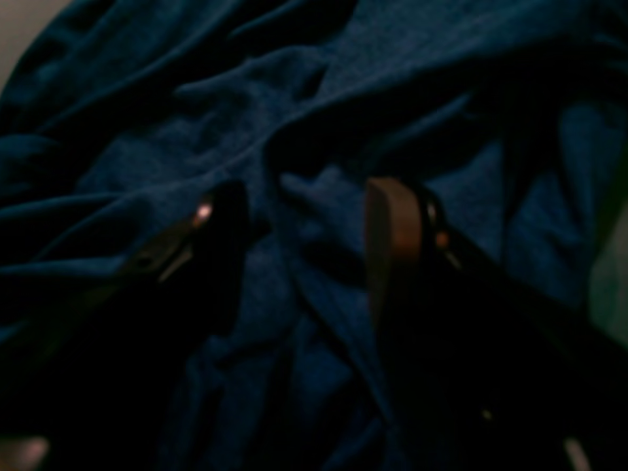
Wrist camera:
Q1. Pixel 180,86 — depth? In inches, please. No need to be exact. Leave out the unit.
A1. 6

Q2. I'm trying to tell which is farther from the camera, pixel 108,143 or pixel 232,150.
A2. pixel 108,143

Q3. Checking: how far is pixel 572,204 from my camera right now? In inches, please. No need to be exact. Leave out the unit.
A3. 4

Q4. Give me the depth of pixel 235,108. In inches, please. No need to be exact. Leave out the unit.
A4. 6

Q5. Q: distance between pixel 36,127 and pixel 572,204? In inches, please. No need to be exact. Leave out the unit.
A5. 9

